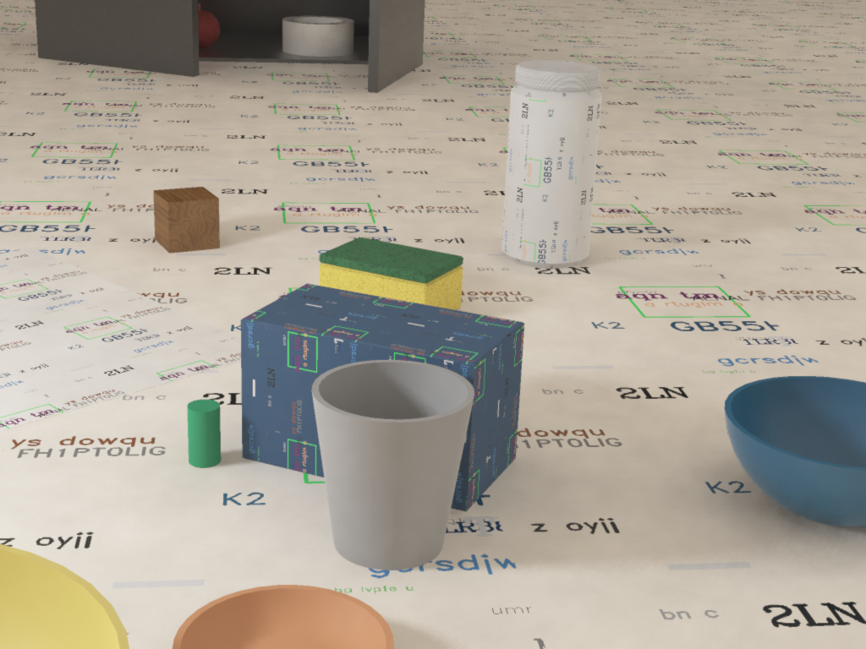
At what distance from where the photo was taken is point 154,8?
1803mm

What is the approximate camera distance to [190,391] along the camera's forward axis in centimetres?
77.3

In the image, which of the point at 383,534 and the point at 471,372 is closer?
the point at 383,534

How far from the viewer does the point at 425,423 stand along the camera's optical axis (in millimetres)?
557

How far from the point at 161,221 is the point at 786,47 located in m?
1.629

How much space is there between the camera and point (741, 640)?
546mm

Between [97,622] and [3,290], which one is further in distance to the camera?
[3,290]

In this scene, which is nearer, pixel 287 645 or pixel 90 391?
pixel 287 645

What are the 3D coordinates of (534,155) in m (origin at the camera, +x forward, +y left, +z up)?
(1.001, -0.077, 0.129)

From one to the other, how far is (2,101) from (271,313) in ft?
3.464

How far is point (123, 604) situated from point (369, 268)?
1.260 ft

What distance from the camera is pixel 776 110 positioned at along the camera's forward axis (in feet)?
5.743

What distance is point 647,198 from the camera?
1263 millimetres

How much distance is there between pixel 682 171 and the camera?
1.380 meters

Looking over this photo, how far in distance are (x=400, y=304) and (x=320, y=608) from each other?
20.4cm

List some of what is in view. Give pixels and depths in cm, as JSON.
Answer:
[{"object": "cube", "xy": [186, 219], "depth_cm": 103.0}, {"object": "cup", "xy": [391, 458], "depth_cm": 56.1}]

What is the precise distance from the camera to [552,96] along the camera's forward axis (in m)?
0.984

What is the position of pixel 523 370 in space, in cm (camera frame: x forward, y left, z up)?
(82.5, -5.6, -2.9)
